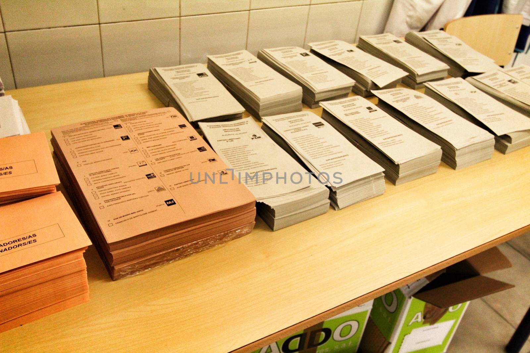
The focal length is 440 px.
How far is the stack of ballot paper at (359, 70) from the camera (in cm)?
149.9
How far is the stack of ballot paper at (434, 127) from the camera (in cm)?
125.4
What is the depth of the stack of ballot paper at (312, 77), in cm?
139.3
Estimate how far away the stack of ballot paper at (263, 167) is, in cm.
97.3
